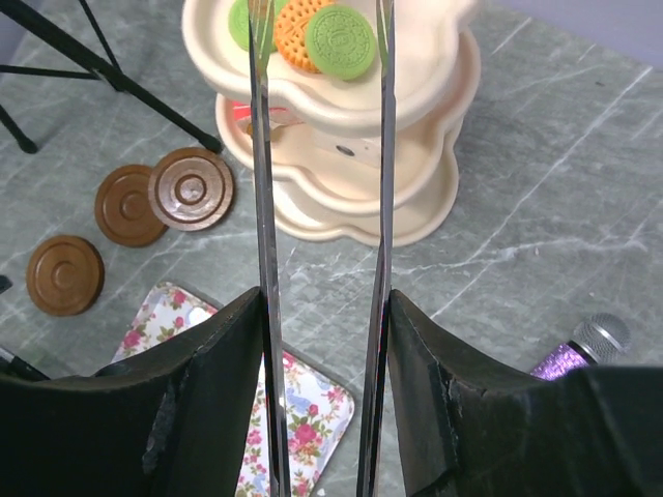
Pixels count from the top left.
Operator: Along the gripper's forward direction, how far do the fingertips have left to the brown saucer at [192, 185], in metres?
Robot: 0.312 meters
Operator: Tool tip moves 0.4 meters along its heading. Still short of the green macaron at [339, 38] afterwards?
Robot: No
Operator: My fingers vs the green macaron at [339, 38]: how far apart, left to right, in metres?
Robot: 0.004 meters right
